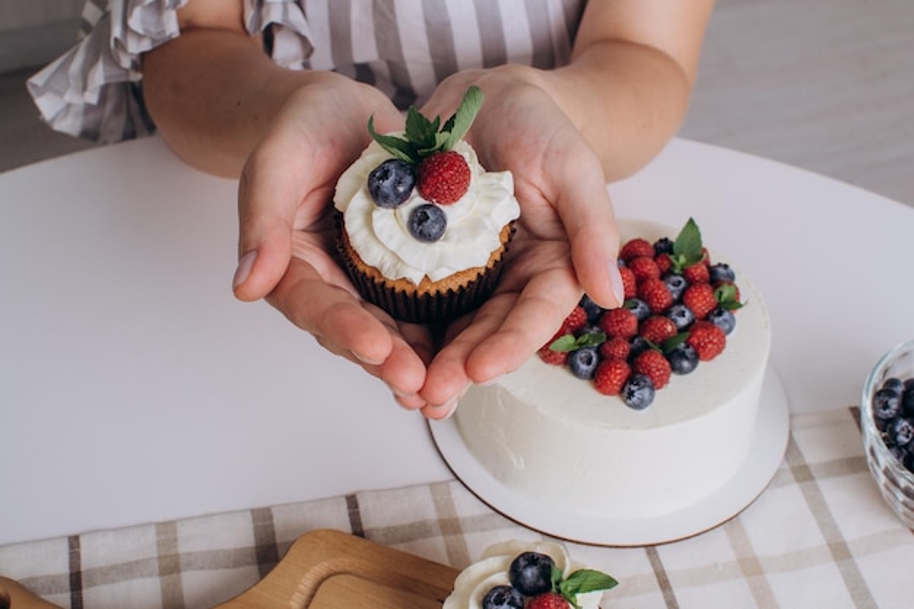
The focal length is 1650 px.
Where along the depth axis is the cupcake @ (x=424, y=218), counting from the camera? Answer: Approximately 0.691 m
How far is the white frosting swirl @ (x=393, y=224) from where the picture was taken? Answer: Approximately 0.705 m
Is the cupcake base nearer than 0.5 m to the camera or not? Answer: No
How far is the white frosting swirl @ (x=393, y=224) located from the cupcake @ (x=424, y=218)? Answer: Approximately 0.019 m
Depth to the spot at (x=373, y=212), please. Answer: Approximately 0.702 m
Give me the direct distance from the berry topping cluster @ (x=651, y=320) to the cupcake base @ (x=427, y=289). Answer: Approximately 0.101 m
